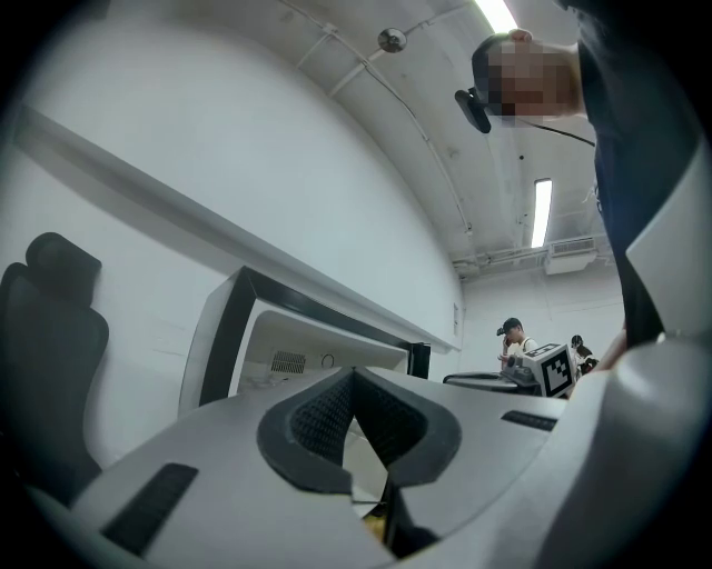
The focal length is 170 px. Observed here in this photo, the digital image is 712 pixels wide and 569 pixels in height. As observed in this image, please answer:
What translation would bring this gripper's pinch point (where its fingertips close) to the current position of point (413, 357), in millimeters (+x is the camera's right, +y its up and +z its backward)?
(134, -127, -267)

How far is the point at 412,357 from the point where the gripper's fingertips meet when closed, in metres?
0.323

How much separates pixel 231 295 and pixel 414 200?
2154 mm

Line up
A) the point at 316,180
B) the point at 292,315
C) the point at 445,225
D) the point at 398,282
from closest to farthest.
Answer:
the point at 292,315 → the point at 316,180 → the point at 398,282 → the point at 445,225

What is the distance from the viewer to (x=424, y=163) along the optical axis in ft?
4.910

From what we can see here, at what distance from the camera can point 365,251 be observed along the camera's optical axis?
40.35 inches

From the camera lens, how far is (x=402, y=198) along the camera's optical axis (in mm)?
1578

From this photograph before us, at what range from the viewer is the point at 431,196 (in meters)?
1.824

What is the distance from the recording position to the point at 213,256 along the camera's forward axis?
522 mm

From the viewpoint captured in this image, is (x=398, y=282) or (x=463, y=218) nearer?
(x=398, y=282)

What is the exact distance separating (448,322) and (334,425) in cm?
245.5

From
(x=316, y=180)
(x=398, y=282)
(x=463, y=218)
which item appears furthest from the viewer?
(x=463, y=218)

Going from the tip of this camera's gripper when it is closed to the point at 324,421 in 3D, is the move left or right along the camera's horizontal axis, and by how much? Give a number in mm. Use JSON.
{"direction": "left", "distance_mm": 24}

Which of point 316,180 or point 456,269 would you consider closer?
point 316,180

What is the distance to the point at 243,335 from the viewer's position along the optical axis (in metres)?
0.115

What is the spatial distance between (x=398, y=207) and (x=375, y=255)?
0.716m

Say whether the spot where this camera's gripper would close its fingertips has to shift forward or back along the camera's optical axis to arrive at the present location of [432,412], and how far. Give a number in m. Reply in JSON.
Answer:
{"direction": "back", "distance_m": 0.056}

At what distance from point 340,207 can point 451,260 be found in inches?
102.00

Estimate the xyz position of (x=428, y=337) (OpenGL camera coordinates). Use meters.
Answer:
(0.802, -0.584, -1.684)

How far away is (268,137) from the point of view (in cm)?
61.9

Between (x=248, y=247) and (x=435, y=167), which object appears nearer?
(x=248, y=247)

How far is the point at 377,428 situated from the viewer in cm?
7.6

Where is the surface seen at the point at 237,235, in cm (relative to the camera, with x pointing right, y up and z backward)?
(-45.4, 18.8, -56.3)

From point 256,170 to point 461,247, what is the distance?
2.852 metres

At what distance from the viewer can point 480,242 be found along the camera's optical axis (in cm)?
240.9

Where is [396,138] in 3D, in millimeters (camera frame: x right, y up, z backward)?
(413, 1433, -1326)

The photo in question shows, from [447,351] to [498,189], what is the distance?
7.675ft
